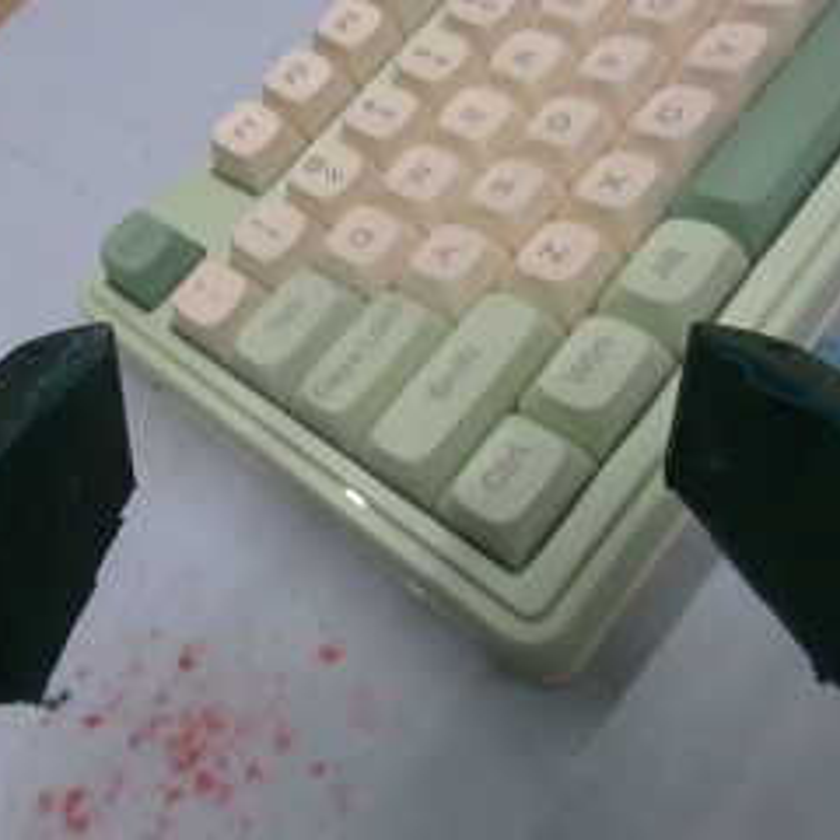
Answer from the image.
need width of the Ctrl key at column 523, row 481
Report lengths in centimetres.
1.7 centimetres

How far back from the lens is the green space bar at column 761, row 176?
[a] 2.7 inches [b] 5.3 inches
b

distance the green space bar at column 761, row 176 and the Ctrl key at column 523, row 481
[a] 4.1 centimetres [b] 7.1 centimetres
b

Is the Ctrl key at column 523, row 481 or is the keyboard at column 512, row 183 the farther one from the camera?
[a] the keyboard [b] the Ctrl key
a

